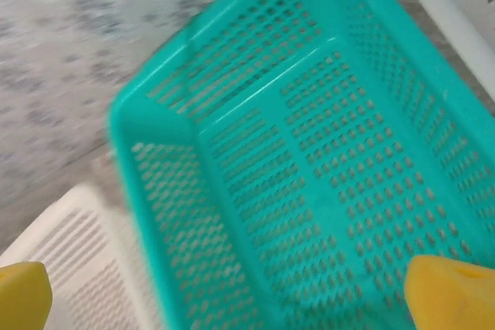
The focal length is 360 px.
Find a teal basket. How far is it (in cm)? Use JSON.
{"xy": [324, 195], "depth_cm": 33.5}
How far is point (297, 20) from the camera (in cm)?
33.2
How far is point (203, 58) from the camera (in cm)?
34.0
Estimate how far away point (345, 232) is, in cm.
32.0
